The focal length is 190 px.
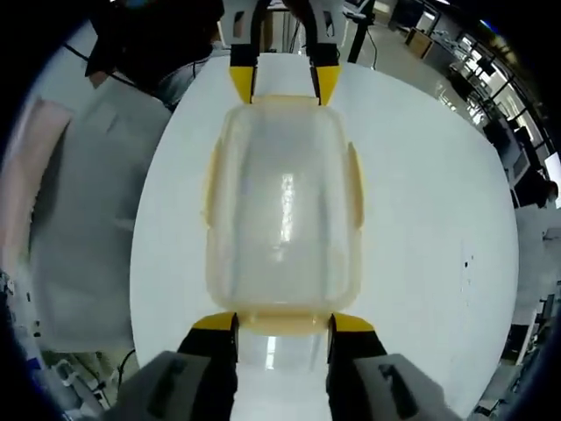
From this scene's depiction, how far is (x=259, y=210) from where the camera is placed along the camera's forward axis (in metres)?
0.191

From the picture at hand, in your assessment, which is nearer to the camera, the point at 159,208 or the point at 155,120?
the point at 159,208

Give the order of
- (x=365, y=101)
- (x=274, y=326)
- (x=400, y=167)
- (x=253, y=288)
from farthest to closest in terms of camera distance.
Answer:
(x=365, y=101) → (x=400, y=167) → (x=253, y=288) → (x=274, y=326)

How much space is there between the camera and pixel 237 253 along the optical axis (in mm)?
183

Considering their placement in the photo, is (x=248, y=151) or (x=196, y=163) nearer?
(x=248, y=151)

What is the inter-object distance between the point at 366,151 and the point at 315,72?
170 millimetres

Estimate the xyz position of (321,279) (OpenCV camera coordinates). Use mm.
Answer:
(41, 56, 182)

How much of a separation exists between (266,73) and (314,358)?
0.503m

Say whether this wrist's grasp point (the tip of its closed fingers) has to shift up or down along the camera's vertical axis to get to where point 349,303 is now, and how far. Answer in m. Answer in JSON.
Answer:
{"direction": "down", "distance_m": 0.043}

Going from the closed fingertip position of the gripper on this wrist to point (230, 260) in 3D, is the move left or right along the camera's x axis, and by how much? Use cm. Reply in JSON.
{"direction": "left", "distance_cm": 6.4}

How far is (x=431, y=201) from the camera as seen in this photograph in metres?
0.240

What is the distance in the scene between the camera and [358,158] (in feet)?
0.810

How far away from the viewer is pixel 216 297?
0.664 feet

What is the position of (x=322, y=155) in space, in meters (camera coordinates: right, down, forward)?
(0.047, -0.082, 0.203)

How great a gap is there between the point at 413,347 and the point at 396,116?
0.432 m

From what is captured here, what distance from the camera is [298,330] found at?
0.110 metres

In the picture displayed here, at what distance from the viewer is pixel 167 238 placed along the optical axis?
0.708ft

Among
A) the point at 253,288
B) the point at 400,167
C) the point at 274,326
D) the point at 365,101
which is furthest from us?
the point at 365,101

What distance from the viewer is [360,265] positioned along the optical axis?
21.5cm

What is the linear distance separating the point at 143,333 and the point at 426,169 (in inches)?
21.75

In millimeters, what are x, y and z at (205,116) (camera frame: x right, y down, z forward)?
(-131, -188, 258)

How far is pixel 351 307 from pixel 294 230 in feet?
0.406

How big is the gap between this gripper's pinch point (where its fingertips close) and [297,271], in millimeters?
55

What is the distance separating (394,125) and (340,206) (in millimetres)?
241

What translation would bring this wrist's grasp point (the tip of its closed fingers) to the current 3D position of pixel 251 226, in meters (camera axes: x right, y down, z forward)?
(-0.043, -0.054, 0.060)

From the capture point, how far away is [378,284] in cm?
21.1

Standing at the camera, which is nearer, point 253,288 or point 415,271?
point 253,288
